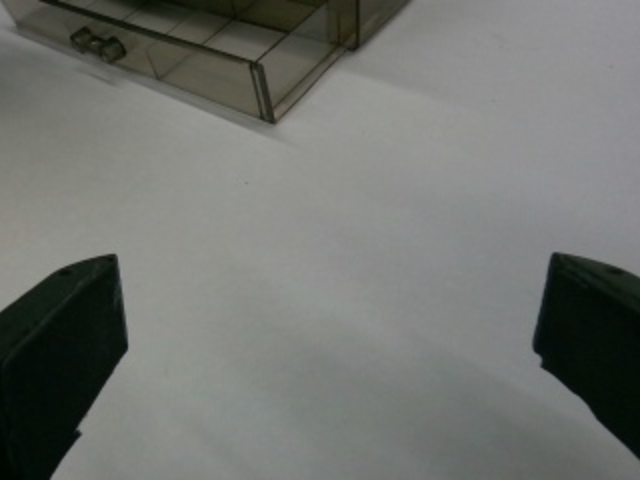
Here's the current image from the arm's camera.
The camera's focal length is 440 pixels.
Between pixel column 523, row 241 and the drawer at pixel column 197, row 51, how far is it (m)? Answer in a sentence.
Going straight from the drawer at pixel column 197, row 51 to pixel column 523, row 241 covers 0.151 m.
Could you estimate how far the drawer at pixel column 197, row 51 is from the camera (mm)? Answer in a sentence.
The camera sees the drawer at pixel column 197, row 51 at a depth of 185 mm.
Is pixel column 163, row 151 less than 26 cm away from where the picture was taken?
yep
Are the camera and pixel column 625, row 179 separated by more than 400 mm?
nope
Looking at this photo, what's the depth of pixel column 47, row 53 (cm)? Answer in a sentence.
The camera sees pixel column 47, row 53 at a depth of 25.5 cm.
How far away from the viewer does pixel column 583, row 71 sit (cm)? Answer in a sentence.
Seen from the camera, pixel column 583, row 71 lies at a depth of 20.5 cm.
